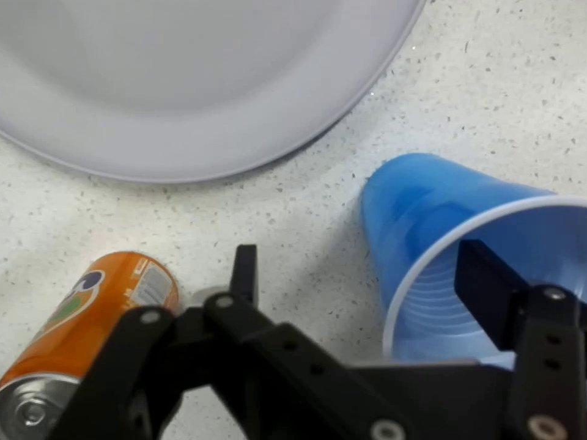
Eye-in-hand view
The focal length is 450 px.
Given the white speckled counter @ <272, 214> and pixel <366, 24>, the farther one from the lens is the white speckled counter @ <272, 214>.
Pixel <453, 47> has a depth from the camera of 8.8 inches.
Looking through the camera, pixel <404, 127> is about 9.4 inches away.
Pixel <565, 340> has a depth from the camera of 3.8 inches.
